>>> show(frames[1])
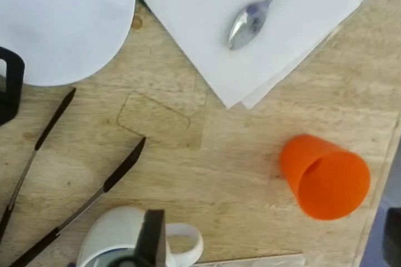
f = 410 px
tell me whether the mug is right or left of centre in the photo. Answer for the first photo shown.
left
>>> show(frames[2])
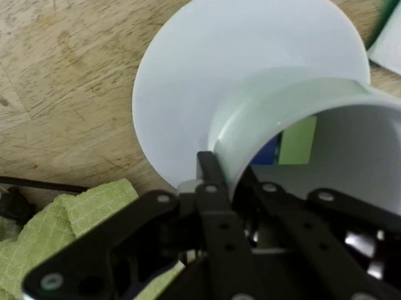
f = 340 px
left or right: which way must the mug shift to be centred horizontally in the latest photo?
left
